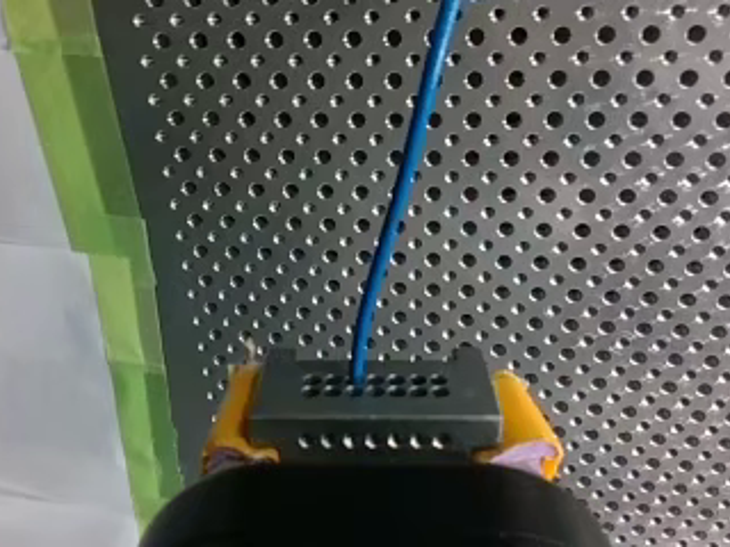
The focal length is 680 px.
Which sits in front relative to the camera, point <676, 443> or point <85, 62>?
It's point <85, 62>.
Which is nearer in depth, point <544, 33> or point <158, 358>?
Point <544, 33> is in front.
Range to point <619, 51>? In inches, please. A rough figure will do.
About 13 inches.
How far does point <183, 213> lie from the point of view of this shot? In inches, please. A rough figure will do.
Somewhere near 16 inches.
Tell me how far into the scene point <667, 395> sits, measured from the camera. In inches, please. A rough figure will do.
It's 16 inches away.
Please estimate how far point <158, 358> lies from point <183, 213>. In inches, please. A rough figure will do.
~4 inches
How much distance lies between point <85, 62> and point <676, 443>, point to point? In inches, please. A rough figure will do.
Just about 16 inches.
